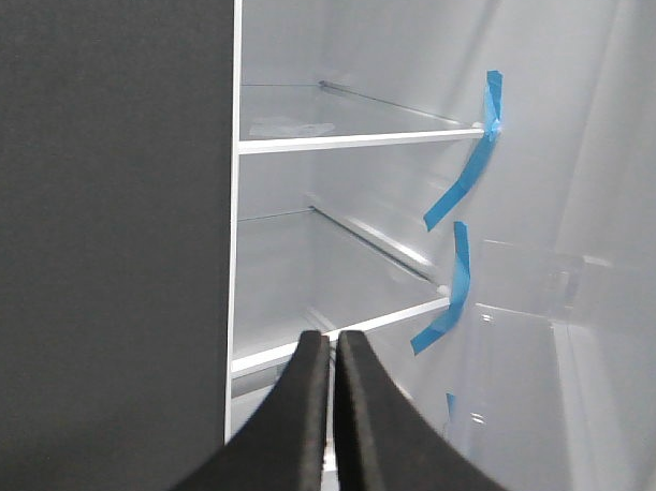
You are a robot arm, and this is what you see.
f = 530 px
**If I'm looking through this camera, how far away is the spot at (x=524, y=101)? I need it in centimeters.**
About 57.3 cm from the camera.

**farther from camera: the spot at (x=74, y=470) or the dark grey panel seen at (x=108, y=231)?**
The spot at (x=74, y=470) is farther.

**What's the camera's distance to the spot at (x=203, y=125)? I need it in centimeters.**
34.9 cm from the camera.

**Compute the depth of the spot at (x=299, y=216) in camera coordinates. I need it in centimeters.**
Roughly 88.4 cm from the viewpoint.

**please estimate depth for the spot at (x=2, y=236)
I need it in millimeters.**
It's roughly 304 mm from the lens.

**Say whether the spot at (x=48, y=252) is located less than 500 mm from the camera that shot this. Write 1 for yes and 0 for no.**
1

